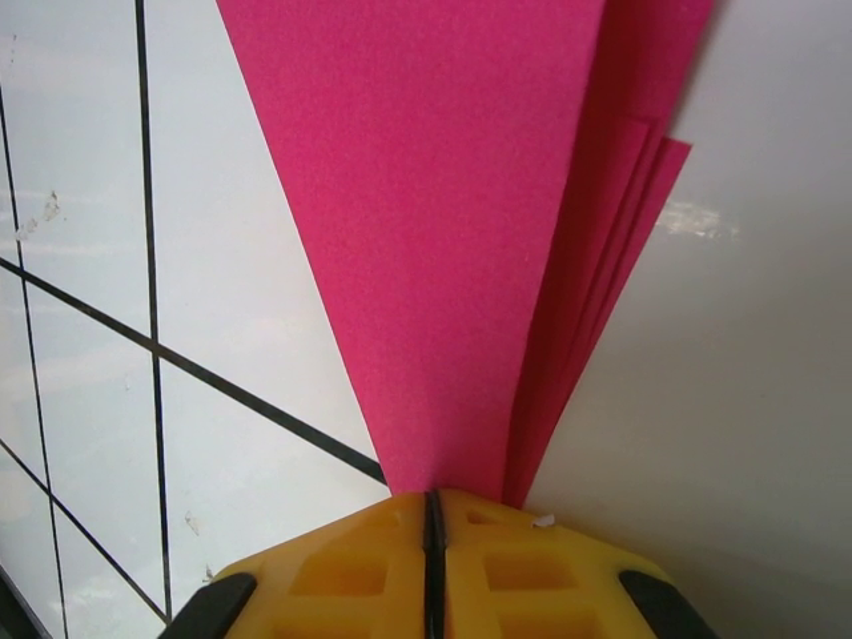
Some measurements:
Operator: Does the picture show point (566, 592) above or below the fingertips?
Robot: Below
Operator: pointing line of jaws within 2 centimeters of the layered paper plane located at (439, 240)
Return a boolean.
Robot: False
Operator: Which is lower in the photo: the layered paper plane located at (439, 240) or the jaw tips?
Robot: The jaw tips
